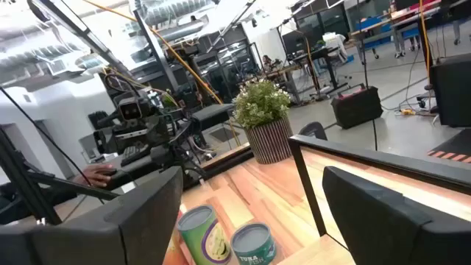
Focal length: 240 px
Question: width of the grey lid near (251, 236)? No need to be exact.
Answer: 6 centimeters

